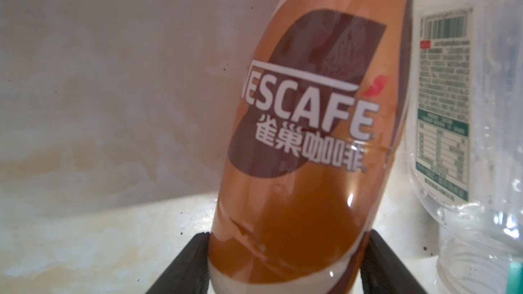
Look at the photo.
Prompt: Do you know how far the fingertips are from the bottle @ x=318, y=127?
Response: 5.9 cm away.

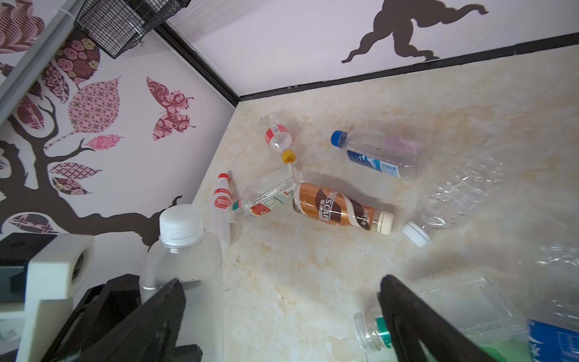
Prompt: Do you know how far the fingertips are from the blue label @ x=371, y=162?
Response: 29.7 cm away.

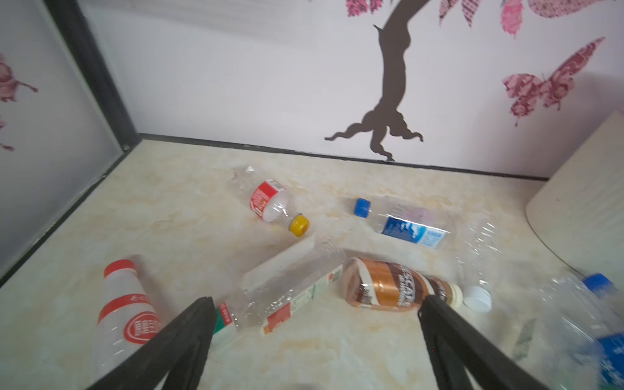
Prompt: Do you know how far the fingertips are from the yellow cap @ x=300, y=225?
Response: 23.5 cm away.

